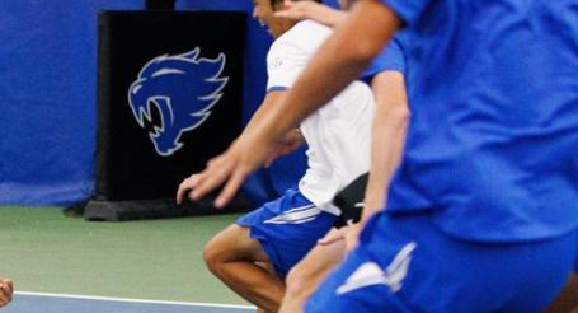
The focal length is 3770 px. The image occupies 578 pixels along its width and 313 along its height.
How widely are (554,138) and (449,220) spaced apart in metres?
0.22

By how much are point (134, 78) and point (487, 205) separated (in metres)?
19.6

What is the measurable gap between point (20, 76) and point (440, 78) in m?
22.7

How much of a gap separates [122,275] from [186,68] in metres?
7.17

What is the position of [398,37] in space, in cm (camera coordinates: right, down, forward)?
(26, -28, 900)

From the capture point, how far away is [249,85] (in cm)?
2736

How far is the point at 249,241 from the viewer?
38.8ft

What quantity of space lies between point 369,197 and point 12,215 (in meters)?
18.7

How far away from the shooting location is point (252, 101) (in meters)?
27.3

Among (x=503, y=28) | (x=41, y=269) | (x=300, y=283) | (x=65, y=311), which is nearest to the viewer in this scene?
(x=503, y=28)

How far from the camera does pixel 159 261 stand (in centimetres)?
2065

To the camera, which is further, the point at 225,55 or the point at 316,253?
the point at 225,55

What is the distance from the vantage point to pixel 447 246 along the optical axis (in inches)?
241

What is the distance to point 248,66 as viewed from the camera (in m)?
27.4

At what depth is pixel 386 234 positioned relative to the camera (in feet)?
20.6

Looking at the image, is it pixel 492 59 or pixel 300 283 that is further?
pixel 300 283

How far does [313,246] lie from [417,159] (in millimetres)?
5373

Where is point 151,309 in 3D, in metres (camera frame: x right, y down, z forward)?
(-0.59, 0.66, 16.33)

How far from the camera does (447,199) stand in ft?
20.0

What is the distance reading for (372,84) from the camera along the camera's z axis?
8.57 metres

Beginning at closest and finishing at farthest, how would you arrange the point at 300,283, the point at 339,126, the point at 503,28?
the point at 503,28 → the point at 300,283 → the point at 339,126

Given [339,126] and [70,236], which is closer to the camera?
[339,126]

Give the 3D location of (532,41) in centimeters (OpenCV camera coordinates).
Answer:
(39, -19, 609)
